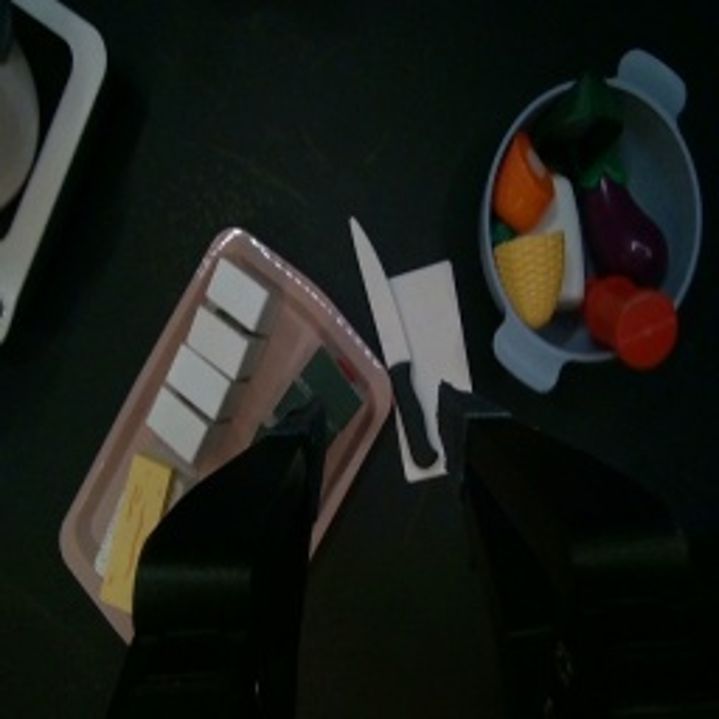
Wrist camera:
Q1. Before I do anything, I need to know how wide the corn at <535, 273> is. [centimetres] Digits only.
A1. 3.0

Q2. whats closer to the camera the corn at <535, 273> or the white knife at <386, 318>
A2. corn

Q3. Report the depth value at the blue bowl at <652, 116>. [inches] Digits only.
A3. 9.6

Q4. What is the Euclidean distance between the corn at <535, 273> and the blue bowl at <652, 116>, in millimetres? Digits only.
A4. 98

